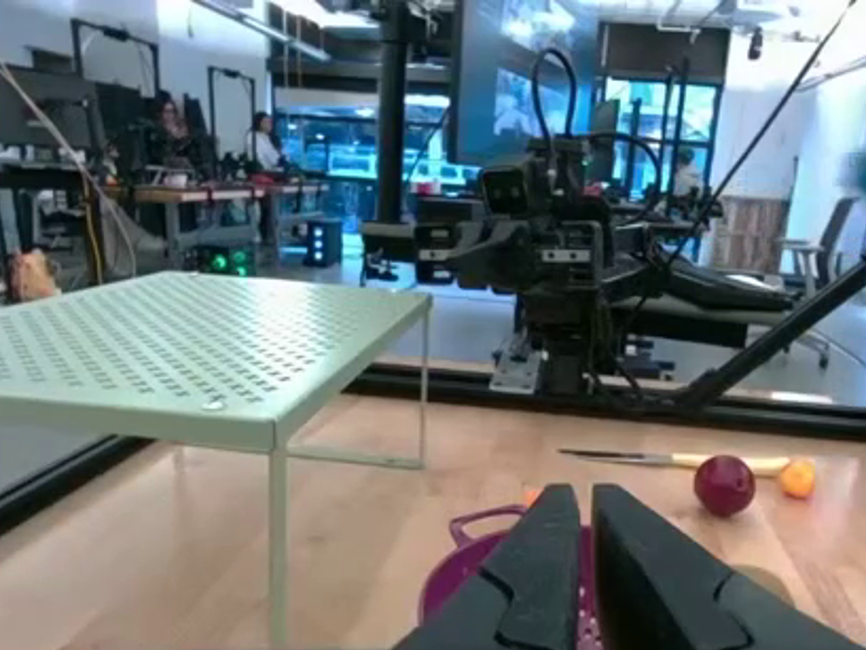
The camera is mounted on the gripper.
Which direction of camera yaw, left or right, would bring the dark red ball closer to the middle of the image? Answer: right
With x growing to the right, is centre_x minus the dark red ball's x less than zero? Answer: yes
